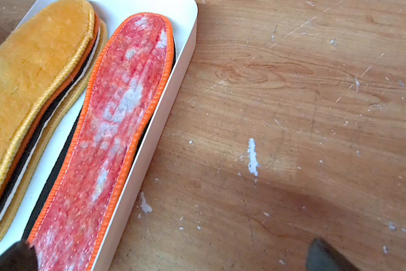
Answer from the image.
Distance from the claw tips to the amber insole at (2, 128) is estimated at 20.3 centimeters.
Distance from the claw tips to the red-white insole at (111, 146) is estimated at 13.0 centimeters.
